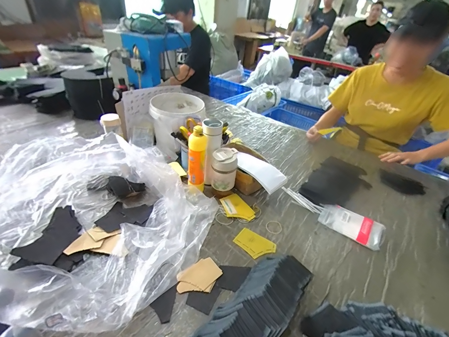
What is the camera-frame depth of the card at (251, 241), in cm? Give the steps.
Opposite edges: (239, 233), (274, 252)
True size across the line of sight ≈ 11.3 cm
Size in the image = √((274 − 239)² + (252 − 233)²) = 40 px
Focal length ≈ 220 px
Depth = focal length × true size ÷ size in the image = 220 × 11.3 ÷ 40 = 62.1 cm
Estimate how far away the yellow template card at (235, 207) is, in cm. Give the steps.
Opposite edges: (224, 197), (248, 221)
True size across the line of sight ≈ 11.0 cm
Size in the image = √((248 − 224)² + (221 − 197)²) = 34 px
Depth = focal length × true size ÷ size in the image = 220 × 11.0 ÷ 34 = 71.2 cm
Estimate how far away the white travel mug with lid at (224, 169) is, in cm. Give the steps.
Opposite edges: (225, 147), (222, 192)
True size across the line of sight ≈ 14.4 cm
Size in the image = √((225 − 222)² + (192 − 147)²) = 45 px
Depth = focal length × true size ÷ size in the image = 220 × 14.4 ÷ 45 = 70.4 cm
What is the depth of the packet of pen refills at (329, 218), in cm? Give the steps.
Opposite edges: (281, 188), (382, 238)
True size across the line of sight ≈ 36.8 cm
Size in the image = √((382 − 281)² + (238 − 188)²) = 113 px
Depth = focal length × true size ÷ size in the image = 220 × 36.8 ÷ 113 = 71.6 cm
